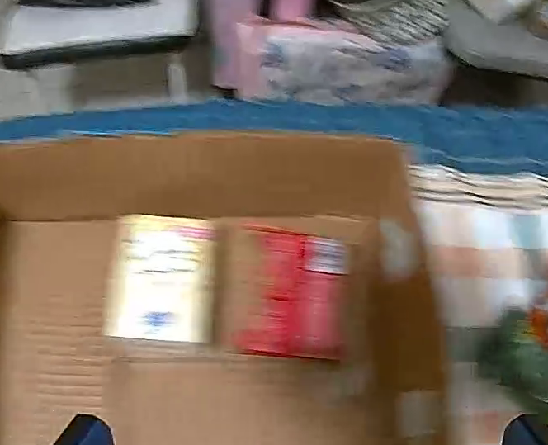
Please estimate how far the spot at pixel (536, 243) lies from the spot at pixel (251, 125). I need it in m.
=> Somewhere around 0.293 m.
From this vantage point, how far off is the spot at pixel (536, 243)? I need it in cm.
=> Roughly 43.5 cm.
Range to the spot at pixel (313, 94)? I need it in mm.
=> 1189 mm, roughly.
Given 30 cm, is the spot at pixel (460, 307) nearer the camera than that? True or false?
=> False.
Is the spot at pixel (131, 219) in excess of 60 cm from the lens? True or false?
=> False.
